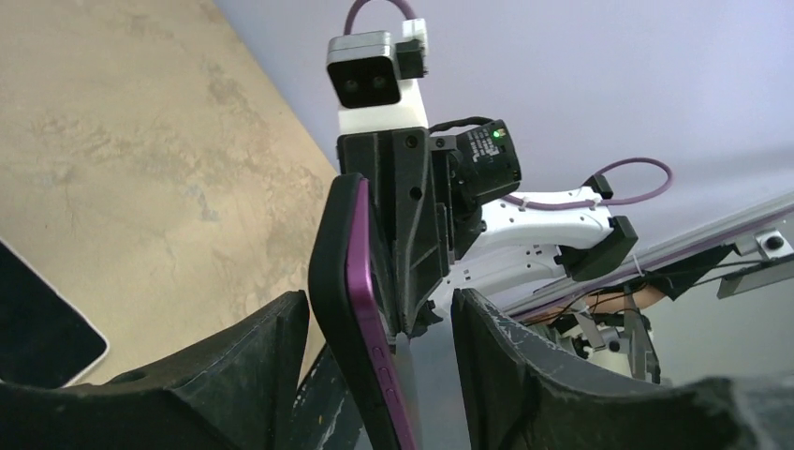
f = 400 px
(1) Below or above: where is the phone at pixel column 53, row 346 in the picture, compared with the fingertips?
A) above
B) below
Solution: B
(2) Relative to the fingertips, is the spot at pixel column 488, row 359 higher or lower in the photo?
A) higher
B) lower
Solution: B
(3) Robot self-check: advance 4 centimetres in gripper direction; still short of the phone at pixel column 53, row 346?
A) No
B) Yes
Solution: B
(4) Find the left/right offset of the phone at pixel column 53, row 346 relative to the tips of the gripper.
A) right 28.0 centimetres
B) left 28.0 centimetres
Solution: B
